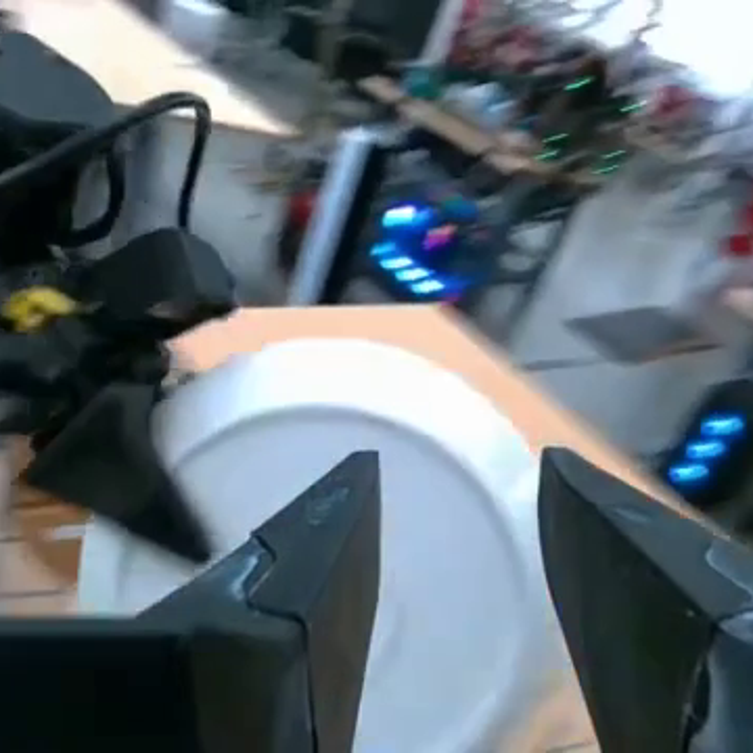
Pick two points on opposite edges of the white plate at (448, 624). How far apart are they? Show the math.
Physical size ≈ 20.5 cm
Opposite edges: (267, 350), (524, 714)
Apparent size = √((524 − 267)² + (714 − 350)²) = 446 px
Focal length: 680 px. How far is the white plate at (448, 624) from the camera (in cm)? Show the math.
Depth = focal length × physical size ÷ apparent size = 680 × 20.5 ÷ 446 = 31.3 cm
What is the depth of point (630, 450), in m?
2.753
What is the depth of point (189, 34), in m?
3.409
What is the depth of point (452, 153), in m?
3.223
